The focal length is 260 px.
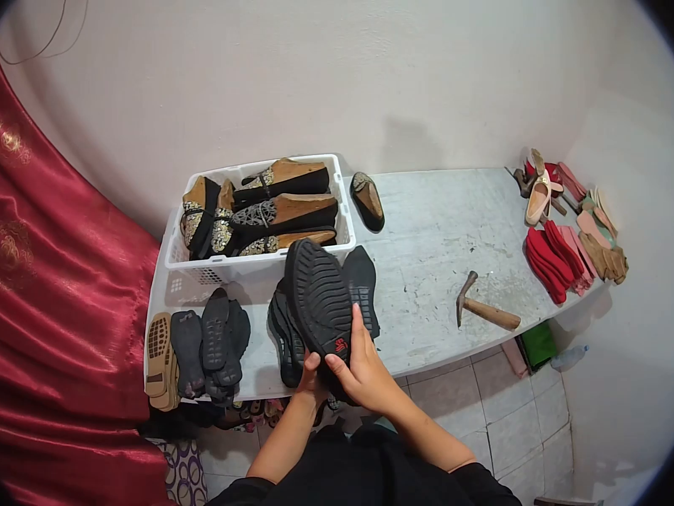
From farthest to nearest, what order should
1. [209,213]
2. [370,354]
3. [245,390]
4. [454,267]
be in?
[454,267] → [209,213] → [245,390] → [370,354]

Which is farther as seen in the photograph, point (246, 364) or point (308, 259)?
point (246, 364)

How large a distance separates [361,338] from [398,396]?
0.311 feet

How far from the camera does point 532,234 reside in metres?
0.714

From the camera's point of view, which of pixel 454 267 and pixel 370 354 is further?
pixel 454 267

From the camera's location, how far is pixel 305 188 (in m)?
0.637

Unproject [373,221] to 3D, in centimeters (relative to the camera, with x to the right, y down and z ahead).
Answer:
(10.8, -9.3, 76.8)

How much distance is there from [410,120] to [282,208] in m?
0.517

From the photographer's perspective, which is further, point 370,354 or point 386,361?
point 386,361

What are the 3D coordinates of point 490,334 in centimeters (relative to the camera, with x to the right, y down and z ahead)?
(42.0, 22.2, 59.2)

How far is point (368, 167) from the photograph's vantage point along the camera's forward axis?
2.917ft

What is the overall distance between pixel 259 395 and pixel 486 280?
0.695 meters

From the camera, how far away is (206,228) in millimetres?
585

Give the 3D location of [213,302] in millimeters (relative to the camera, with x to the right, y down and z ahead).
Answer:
(-314, 126, 599)

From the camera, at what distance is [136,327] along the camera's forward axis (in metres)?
0.630

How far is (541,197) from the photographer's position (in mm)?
788

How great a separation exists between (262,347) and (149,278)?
19.81 inches

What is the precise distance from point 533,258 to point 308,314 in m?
0.794

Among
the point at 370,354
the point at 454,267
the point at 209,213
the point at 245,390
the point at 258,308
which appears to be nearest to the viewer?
the point at 370,354

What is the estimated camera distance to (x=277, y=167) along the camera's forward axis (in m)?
0.606

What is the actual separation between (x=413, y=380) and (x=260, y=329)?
950mm

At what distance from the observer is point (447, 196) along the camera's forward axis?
86.9 centimetres

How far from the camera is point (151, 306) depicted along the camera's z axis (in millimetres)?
623
